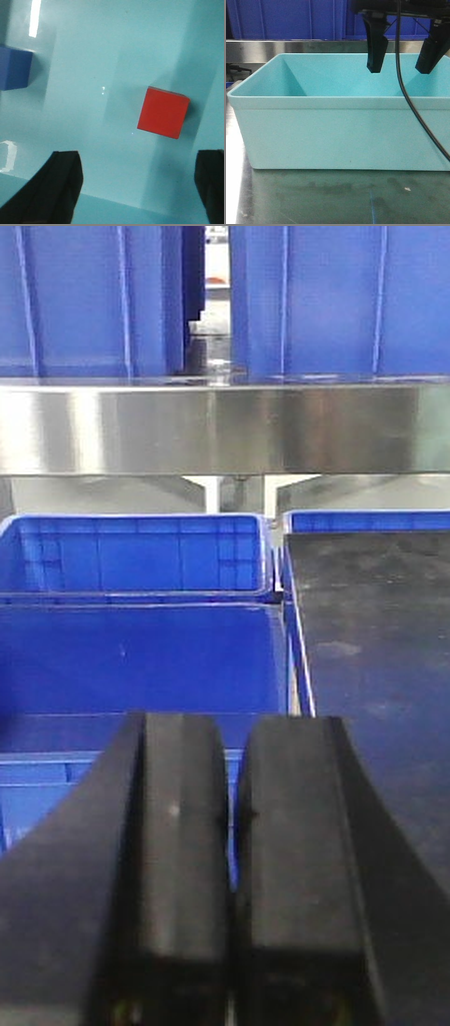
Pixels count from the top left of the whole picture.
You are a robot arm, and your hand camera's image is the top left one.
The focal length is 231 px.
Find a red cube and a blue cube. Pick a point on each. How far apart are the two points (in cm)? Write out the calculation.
Red cube: at (163, 113), depth ≈ 18.6 cm
Blue cube: at (6, 65), depth ≈ 19.6 cm
Offset across the image ≈ 13.7 cm
Depth offset = 19.6 - 18.6 = 1.0 cm
Straight-line distance = sqrt(offset across the image^2 + depth offset^2) = sqrt(13.7^2 + 1.0^2) = 13.7 cm
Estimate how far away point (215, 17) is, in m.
0.21
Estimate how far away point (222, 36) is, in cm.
21.4
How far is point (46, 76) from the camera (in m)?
0.23
